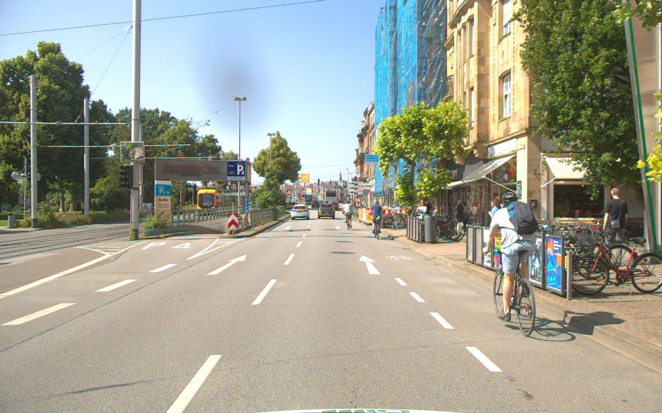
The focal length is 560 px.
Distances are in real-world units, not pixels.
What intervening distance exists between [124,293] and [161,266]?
462 centimetres

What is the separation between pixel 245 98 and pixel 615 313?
5696 centimetres

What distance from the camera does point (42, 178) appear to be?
155 ft

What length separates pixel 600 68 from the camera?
55.7 feet

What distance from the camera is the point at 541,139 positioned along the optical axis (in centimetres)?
2275

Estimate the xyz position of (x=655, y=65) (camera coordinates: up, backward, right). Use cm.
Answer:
(320, -1351, 775)

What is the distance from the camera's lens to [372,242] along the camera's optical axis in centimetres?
2357

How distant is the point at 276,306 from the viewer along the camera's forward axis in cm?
856

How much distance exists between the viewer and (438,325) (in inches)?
290

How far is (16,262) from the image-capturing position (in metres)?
17.5

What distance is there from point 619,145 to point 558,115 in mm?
2255

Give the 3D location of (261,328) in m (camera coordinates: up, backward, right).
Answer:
(-1.52, -7.10, -0.96)

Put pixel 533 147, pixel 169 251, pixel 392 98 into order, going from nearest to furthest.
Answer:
pixel 169 251, pixel 533 147, pixel 392 98

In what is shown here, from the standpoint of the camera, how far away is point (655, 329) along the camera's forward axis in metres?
6.80

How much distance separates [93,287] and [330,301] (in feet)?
17.7

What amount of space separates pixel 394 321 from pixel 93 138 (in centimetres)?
4933

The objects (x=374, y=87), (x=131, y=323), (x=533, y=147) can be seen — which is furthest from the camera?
(x=374, y=87)

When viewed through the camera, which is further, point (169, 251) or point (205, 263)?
point (169, 251)

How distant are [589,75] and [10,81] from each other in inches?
1974

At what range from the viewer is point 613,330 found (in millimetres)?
6823

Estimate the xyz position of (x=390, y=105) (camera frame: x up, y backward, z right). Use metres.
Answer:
(7.60, -45.31, 4.38)

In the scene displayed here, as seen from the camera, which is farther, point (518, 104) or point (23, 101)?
point (23, 101)

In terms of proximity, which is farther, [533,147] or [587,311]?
[533,147]
